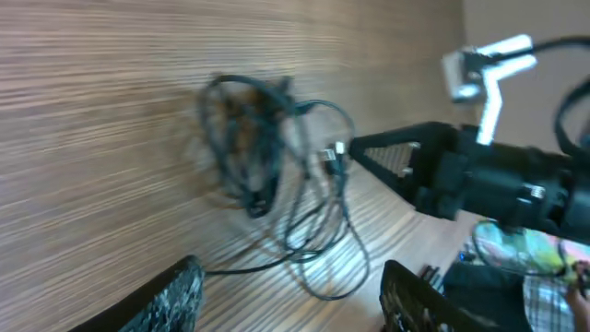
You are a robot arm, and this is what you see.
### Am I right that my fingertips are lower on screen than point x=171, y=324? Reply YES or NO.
NO

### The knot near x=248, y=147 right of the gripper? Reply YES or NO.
NO

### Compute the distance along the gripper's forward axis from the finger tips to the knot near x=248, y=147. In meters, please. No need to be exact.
0.17 m

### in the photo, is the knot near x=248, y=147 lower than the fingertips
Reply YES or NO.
NO

